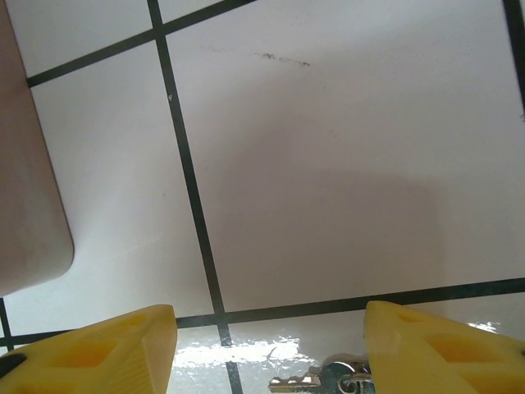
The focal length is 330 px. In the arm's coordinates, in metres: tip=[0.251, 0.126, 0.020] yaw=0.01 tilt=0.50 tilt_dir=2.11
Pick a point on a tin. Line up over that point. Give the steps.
Tin: at (29, 206)
Where the gripper would land: (279, 304)
Offset right in the picture ≈ -0.086 m
Offset up in the picture ≈ 0.034 m
Picture right, in the arm's axes = (cos(yaw), sin(yaw)) = (cos(0.01), sin(0.01)) = (1.000, 0.010)
Picture up, in the arm's axes = (-sin(yaw), cos(yaw)) = (-0.010, 1.000)
Move = offset right × picture right + offset up × picture up = -0.086 × (1.000, 0.010) + 0.034 × (-0.010, 1.000) = (-0.086, 0.033) m
Goal = tip + move = (0.251, 0.126) + (-0.086, 0.033) = (0.165, 0.159) m
Distance to move = √((-0.086)² + 0.033²) = 0.092 m
Lined up already (within 0.02 m)? 0.092 ≥ 0.02, so no
